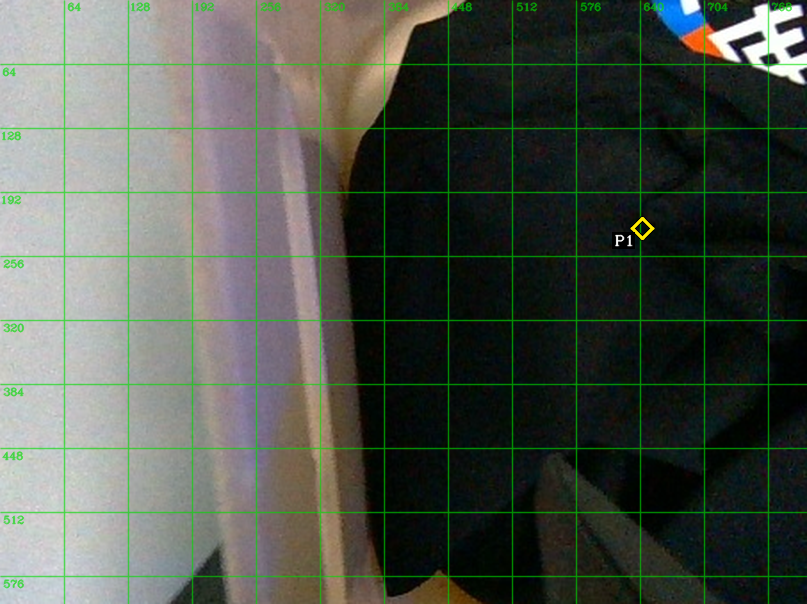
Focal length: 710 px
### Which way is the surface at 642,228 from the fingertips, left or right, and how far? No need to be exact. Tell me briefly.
I'd say 79 mm to the right.

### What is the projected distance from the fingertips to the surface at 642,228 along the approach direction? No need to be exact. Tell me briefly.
Close to 130 mm.

